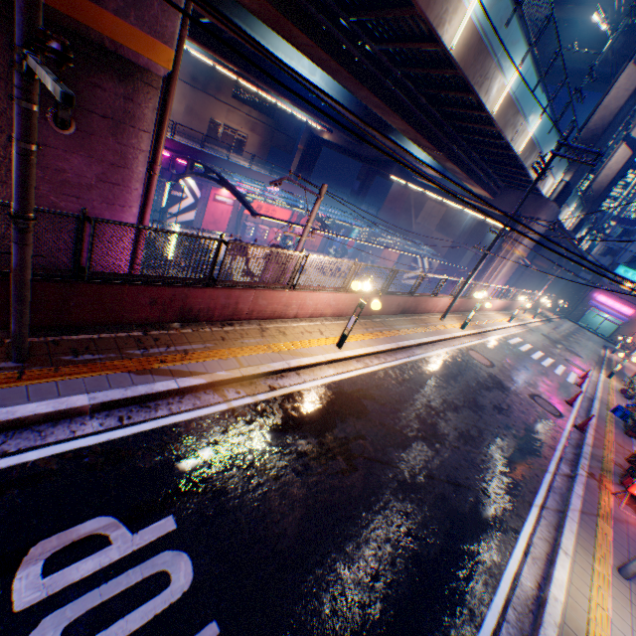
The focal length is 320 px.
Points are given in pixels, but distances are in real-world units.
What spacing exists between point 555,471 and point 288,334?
29.0 feet

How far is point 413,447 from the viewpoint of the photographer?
7625mm

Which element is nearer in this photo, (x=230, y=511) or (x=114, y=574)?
(x=114, y=574)

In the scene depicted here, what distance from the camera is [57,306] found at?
18.6 ft

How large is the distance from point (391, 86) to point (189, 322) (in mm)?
13543

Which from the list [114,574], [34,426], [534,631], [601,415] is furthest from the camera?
[601,415]

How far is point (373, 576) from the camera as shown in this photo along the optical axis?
4.71 meters

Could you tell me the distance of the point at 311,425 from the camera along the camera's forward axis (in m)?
6.82

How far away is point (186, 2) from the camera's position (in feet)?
19.6

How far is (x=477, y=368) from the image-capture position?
556 inches

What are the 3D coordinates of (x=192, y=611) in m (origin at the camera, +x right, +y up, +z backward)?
(-1.41, -3.30, -3.57)

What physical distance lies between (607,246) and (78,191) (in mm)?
64354

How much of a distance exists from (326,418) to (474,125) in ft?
56.8

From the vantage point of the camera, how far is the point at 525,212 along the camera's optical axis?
2608 centimetres

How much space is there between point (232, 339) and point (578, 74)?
162 feet

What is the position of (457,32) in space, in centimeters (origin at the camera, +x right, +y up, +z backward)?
(460, 941, -1048)

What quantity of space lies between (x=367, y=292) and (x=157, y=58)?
8.75 m

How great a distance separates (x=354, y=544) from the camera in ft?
16.4

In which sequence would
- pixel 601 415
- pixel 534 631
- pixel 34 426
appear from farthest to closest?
pixel 601 415
pixel 534 631
pixel 34 426

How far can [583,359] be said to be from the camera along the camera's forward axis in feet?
87.6

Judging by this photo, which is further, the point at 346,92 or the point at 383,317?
the point at 346,92

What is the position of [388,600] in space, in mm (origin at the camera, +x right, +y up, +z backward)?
(995, -4015, -4516)

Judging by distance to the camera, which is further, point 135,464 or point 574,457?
point 574,457
